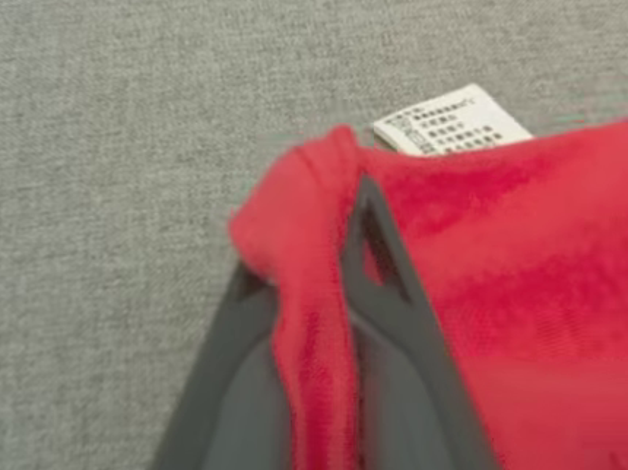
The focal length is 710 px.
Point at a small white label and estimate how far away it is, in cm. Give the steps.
Position in the image: (454, 123)
Opposite edges: (375, 139), (506, 110)
Size in pixels = sqrt((506 - 375)^2 + (139 - 110)^2) = 134 px
Physical size: about 2.9 cm
Distance = focal length * physical size / size in pixels = 710 * 2.9 / 134 = 15.4 cm
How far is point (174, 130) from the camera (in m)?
0.148
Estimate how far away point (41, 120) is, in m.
0.151
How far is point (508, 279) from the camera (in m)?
0.118
